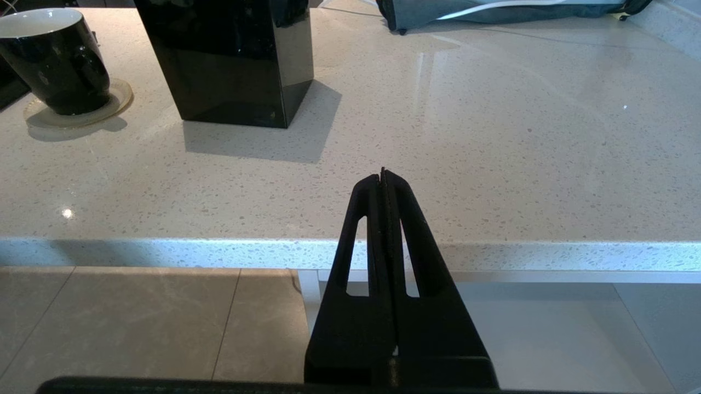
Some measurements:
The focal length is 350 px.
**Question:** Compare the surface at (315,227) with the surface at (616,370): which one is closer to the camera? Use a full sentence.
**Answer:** Between the surface at (315,227) and the surface at (616,370), the lens is nearest to the surface at (315,227).

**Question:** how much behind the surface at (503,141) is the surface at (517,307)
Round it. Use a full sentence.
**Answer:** Seen from the camera, the surface at (517,307) lies further off than the surface at (503,141) by about 77 cm.

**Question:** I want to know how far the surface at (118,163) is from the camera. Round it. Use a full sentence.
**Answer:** From where the picture was taken, the surface at (118,163) is about 34 cm away.

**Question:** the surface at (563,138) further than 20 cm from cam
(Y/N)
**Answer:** Y

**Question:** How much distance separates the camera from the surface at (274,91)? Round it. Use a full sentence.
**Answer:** The surface at (274,91) is at a depth of 35 cm.

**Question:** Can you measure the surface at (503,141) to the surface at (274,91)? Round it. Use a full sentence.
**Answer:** As the crow flies, the surface at (503,141) to the surface at (274,91) is 23 cm.

